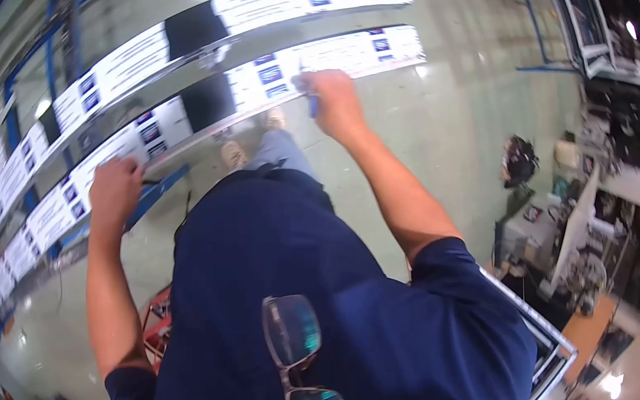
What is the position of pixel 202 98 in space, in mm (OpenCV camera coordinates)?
(-217, -186, 401)

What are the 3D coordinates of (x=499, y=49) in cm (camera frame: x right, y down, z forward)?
(176.3, -151.4, 167.8)

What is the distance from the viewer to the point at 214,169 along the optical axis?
4.145ft

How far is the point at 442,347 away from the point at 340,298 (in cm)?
9.5

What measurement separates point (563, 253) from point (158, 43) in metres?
2.699

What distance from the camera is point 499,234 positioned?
2.265 m

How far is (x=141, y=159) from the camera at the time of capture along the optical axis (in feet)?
1.242

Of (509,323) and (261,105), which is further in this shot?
(261,105)

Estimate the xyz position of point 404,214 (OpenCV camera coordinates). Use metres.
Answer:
(0.135, 0.024, 0.388)

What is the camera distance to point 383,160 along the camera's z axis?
40.1 cm

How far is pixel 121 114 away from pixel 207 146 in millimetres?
596

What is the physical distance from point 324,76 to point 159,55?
312 millimetres

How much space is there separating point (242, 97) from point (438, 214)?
0.394 metres

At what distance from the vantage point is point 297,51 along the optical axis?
0.424 metres

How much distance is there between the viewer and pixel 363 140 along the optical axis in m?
0.403

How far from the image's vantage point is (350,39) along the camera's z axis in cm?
44.3

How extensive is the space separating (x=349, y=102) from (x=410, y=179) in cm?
16.3

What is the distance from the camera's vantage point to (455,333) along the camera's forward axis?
0.551 ft

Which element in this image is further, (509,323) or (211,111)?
(211,111)

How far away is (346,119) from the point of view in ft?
1.298

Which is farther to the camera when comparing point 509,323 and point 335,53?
point 335,53
